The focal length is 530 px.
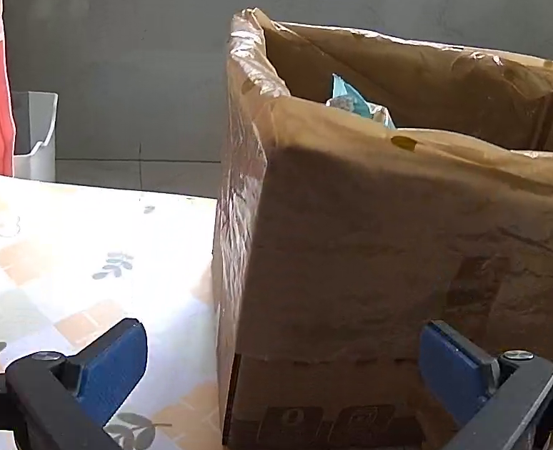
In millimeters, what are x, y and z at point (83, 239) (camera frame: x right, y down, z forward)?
(-178, 14, 471)

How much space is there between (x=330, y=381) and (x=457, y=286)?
3.46 inches

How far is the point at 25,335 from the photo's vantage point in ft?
1.190

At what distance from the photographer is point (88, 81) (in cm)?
141.9

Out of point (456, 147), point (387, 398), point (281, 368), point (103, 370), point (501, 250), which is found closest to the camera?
point (103, 370)

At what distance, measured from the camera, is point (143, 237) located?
1.604ft

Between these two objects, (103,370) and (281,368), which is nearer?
(103,370)

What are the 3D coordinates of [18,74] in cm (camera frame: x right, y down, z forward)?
(-73.1, -41.8, 134.7)

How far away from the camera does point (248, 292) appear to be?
24.1 cm

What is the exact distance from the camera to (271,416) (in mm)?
298

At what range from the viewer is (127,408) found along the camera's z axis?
332mm

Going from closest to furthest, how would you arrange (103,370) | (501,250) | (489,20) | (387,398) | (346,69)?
(103,370)
(501,250)
(387,398)
(346,69)
(489,20)

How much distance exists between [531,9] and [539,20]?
6.1 cm

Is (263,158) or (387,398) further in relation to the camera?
(387,398)

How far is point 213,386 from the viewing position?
362 millimetres

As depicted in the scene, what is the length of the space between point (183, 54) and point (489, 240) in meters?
1.359

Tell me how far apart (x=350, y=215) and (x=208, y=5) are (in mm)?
1329

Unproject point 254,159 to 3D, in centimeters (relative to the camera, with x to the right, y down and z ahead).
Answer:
(-0.9, -2.7, 22.5)

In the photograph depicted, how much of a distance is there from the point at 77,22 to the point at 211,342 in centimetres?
122.0

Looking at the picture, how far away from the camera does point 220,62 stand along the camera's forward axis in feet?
4.895

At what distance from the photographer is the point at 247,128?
23.0 centimetres

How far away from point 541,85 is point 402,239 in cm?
27.4

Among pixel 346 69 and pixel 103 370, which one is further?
pixel 346 69
